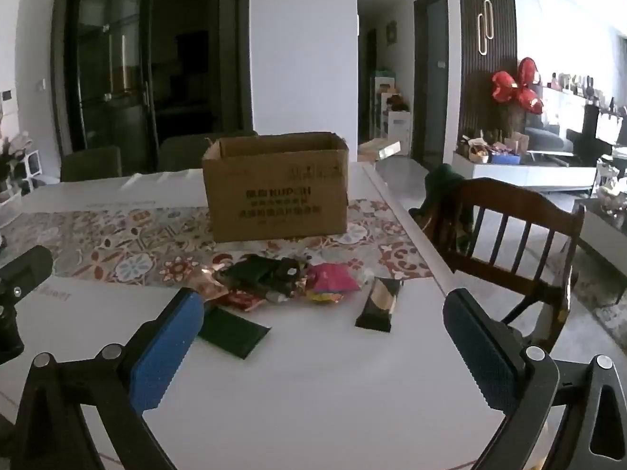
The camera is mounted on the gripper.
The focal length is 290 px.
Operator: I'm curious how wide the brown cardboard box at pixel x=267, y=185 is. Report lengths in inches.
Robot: I'd put it at 9.0 inches.
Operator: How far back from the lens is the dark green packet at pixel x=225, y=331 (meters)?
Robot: 0.295 meters or so.
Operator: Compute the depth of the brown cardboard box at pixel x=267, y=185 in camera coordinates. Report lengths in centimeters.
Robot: Depth: 45.2 centimeters.
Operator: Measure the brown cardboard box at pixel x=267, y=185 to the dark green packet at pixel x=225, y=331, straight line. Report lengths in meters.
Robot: Looks like 0.234 meters.
